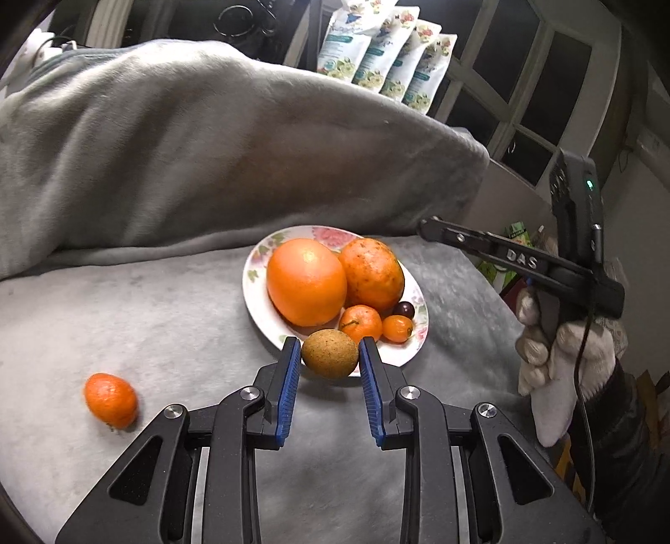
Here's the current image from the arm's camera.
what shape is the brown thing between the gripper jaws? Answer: round, like a ball
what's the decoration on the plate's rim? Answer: The rim has pink flowers with green leaves.
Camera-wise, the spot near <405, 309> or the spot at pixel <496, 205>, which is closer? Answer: the spot near <405, 309>
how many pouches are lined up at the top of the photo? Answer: four pouches
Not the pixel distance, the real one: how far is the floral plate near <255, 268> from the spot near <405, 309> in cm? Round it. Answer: 14 cm
